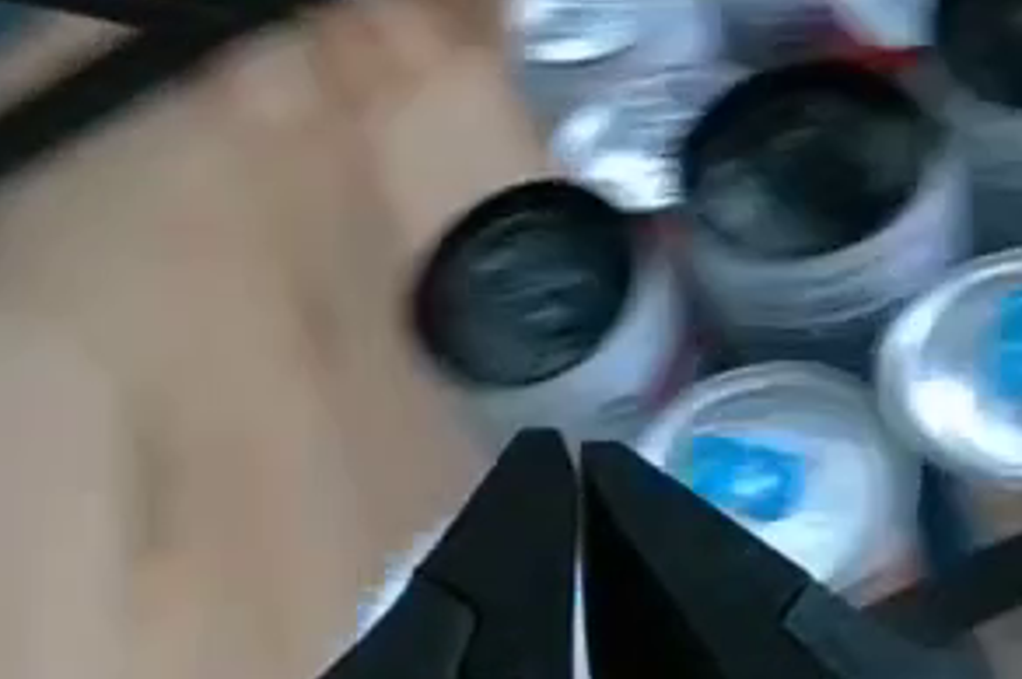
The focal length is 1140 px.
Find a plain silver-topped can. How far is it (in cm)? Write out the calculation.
Location: (768, 439)
Endpoints: (699, 382), (915, 537)
Size in the image = sqrt((915 - 699)**2 + (537 - 382)**2) = 266 px
Physical size ~ 5.0 cm
Distance from the camera = focal length * physical size / size in the image = 1140 * 5.0 / 266 = 21.4 cm
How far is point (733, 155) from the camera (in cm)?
23.9
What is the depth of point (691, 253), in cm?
23.1
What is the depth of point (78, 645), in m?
0.484
